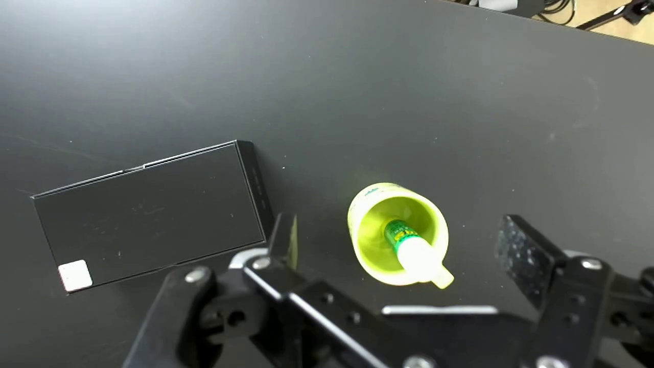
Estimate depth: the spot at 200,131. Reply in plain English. The camera is 16.5 in from the spot at 200,131.
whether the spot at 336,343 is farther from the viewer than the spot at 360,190 No
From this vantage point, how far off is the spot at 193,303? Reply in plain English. It's 3.8 in away.
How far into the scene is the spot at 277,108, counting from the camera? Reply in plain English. 16.4 in from the camera.
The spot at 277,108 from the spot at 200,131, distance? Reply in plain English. It's about 3.6 in.
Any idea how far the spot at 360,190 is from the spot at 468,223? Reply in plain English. Straight line: 5.2 in.
